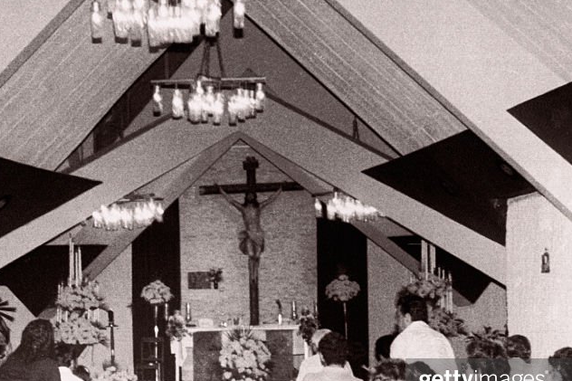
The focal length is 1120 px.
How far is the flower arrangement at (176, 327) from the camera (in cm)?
1477.3
